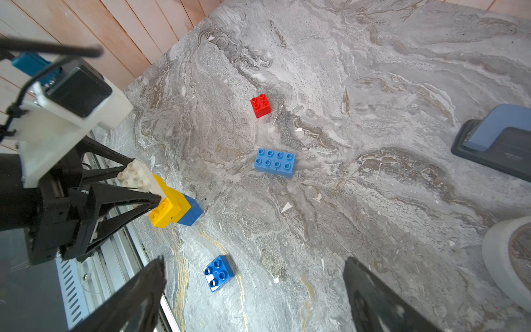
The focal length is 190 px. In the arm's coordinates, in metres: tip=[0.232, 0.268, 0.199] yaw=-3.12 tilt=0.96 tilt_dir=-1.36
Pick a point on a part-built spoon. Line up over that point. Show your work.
Part-built spoon: pixel (169, 206)
Spot straight below the gripper: (292, 266)
Offset right in the image ≈ -0.139 m
Offset up in the image ≈ 0.062 m
Image right, in the arm's axes = (cos(yaw), sin(yaw)) = (cos(-3.12), sin(-3.12)) = (-1.000, -0.022)
Image up, in the arm's axes = (-sin(yaw), cos(yaw)) = (0.022, -1.000)
Move = offset right × image right + offset up × image up = -0.139 × (-1.000, -0.022) + 0.062 × (0.022, -1.000) = (0.140, -0.059) m
Goal = tip + move = (0.232, 0.268) + (0.140, -0.059) = (0.372, 0.209) m
Distance to move = √(0.140² + (-0.059)²) = 0.152 m
Lined up to begin with (within 0.02 m)? 0.152 ≥ 0.02, so no
